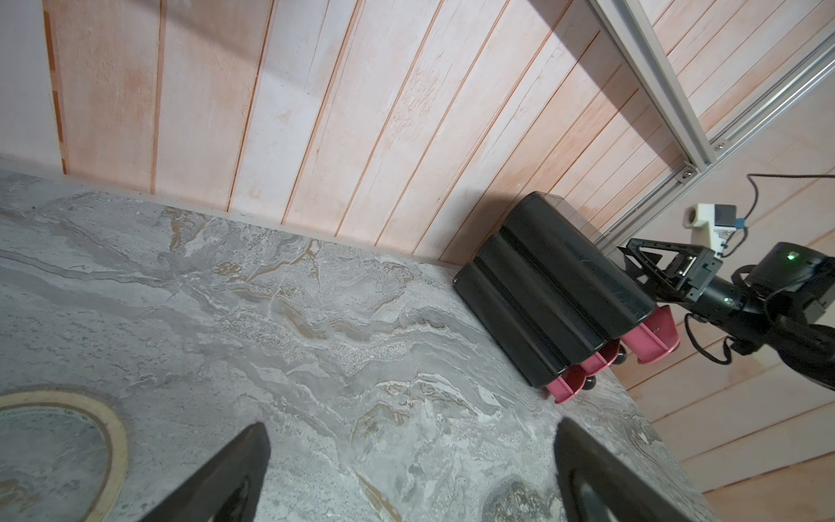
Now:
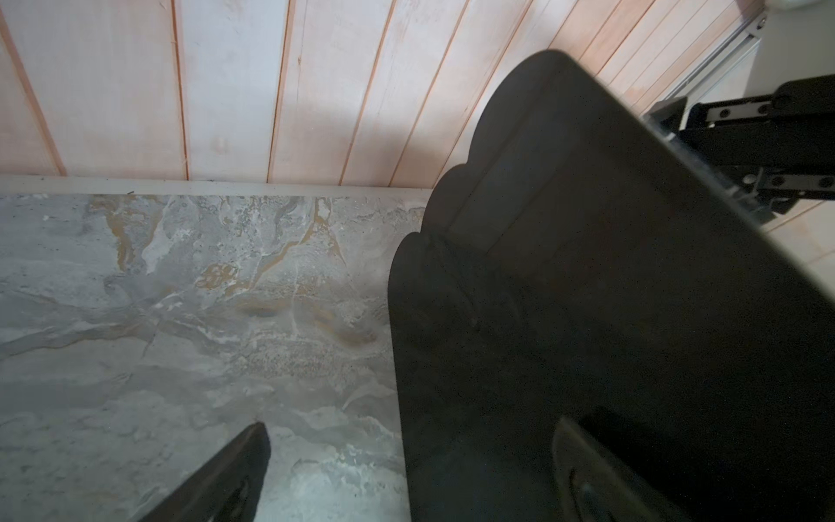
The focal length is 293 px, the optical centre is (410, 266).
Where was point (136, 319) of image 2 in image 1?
[170, 280]
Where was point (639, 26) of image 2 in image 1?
[576, 163]
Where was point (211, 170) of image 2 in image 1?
[244, 208]
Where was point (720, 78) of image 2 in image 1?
[661, 209]
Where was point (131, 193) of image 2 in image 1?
[189, 210]
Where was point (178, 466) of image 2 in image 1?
[166, 368]
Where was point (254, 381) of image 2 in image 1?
[230, 336]
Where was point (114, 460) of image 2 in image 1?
[131, 351]
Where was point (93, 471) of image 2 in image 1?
[118, 353]
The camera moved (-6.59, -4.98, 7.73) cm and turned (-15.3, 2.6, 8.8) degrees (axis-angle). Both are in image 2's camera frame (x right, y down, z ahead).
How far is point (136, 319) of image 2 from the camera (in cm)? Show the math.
Same point in image 1: (170, 280)
Lens distortion: small
With the camera's turn undone = (170, 280) rotated by (15.3, -2.6, -8.8) degrees = (144, 240)
Shift in y = 240 - 319 = -79 px
Pixels from centre = 240 - 266 = -26 px
Depth = (focal length * move down - pixels from centre * move ahead) / shift = (293 * (-4.98) - (-26) * 7.73) / (-79) = (-1459.14 - (-200.98)) / (-79) = -1258.16 / (-79) = 15.9 cm
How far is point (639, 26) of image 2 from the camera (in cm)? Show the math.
Same point in image 1: (576, 163)
Lens distortion: small, but non-square pixels can throw off triangulation
Depth by eye: about 37.6 cm
